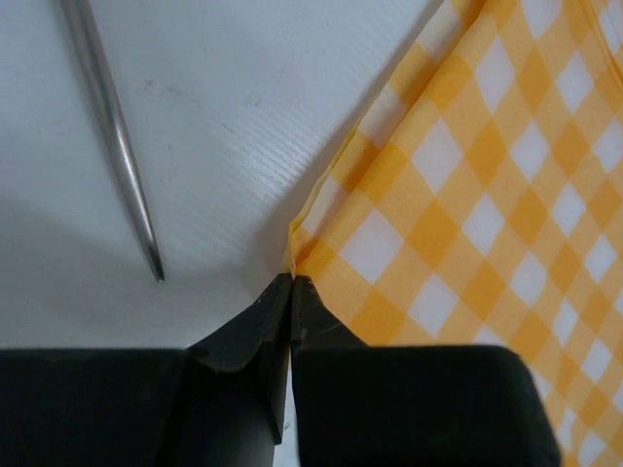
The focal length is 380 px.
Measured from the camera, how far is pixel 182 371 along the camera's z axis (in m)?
0.03

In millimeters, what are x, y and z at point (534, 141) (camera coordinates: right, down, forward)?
(118, -52, 201)

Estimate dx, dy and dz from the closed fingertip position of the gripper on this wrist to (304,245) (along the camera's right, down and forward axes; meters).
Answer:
(0.002, -0.013, 0.012)

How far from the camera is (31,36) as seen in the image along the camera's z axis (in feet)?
0.39

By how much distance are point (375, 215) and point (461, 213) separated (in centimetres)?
5.1

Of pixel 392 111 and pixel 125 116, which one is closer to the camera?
pixel 125 116

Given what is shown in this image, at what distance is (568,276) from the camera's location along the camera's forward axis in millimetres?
232

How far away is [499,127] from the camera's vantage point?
18.9cm

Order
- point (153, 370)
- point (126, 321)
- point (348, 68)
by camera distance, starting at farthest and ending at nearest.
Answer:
1. point (348, 68)
2. point (126, 321)
3. point (153, 370)

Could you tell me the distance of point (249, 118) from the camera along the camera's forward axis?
0.15 meters

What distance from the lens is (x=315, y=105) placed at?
6.26 inches

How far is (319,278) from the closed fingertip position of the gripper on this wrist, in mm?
15

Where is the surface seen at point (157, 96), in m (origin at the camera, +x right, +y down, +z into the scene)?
(-0.056, -0.051, 0.136)

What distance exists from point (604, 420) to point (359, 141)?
0.28 meters

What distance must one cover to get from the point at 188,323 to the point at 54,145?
0.08 m

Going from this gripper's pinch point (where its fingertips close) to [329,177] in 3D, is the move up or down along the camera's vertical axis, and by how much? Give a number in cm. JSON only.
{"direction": "up", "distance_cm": 4.2}

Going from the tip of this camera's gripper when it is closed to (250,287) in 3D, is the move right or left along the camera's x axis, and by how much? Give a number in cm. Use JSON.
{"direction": "left", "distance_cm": 2.1}

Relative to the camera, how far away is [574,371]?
249 mm

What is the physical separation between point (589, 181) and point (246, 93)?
0.676 ft

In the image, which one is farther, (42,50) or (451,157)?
(451,157)

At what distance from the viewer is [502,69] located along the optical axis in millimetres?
182

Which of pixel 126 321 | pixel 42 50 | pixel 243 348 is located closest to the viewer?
pixel 243 348

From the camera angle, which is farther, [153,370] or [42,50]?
[42,50]

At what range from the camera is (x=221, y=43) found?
0.14 meters

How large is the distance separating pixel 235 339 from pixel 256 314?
0.02m

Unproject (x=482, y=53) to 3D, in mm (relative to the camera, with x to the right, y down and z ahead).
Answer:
(78, -86, 175)

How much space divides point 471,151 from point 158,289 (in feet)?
0.51
